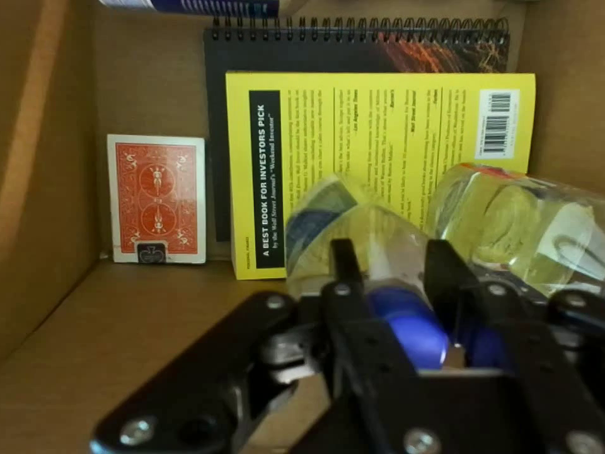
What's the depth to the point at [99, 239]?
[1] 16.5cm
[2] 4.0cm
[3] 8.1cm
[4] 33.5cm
4
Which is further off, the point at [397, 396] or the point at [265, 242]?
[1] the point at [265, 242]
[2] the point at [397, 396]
1
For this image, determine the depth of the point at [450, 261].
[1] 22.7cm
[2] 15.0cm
2
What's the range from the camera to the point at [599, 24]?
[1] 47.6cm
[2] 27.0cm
2
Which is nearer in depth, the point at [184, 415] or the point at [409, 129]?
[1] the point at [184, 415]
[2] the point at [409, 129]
1
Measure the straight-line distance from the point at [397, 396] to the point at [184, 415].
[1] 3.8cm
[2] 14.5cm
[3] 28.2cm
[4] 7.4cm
1
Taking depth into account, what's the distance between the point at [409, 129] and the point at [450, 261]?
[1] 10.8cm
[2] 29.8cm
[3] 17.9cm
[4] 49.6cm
3
